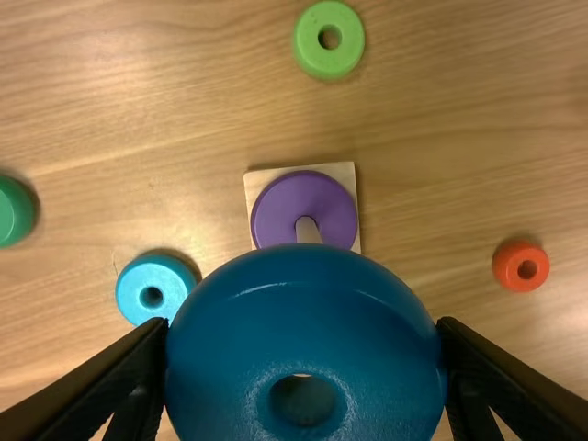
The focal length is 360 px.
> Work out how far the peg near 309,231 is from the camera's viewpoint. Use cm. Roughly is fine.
22
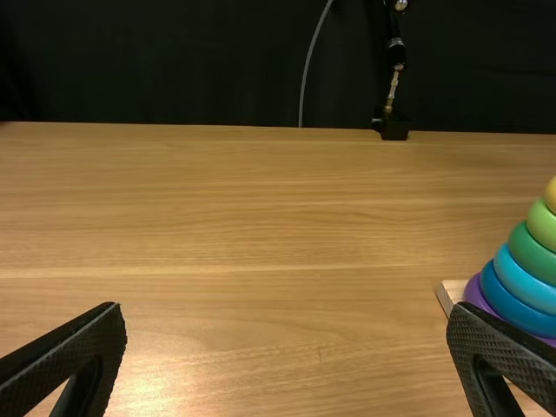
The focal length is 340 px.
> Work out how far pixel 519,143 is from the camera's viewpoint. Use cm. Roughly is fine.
62
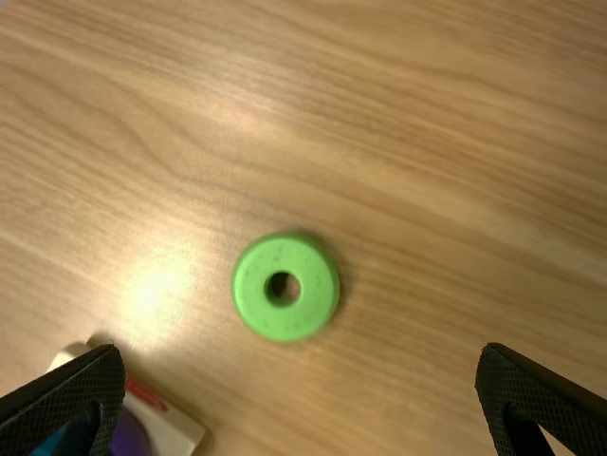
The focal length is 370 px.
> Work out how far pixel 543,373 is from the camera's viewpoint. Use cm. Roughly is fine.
7
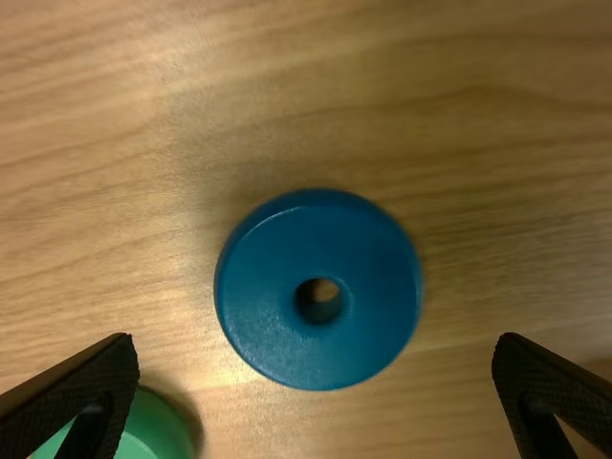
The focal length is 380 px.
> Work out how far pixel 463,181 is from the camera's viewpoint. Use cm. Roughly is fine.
12
